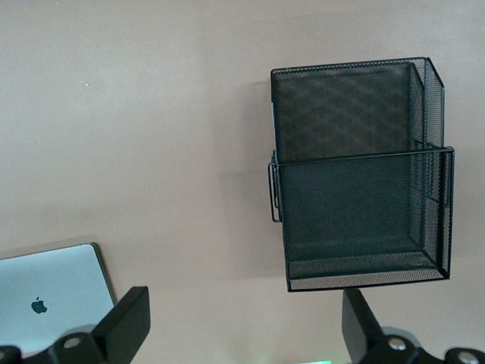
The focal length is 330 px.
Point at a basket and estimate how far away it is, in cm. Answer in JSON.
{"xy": [373, 176], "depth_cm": 60.9}
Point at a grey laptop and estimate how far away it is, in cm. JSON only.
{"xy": [54, 292], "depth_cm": 66.3}
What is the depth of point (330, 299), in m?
0.673
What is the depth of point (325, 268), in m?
0.535
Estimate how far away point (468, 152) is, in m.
0.602
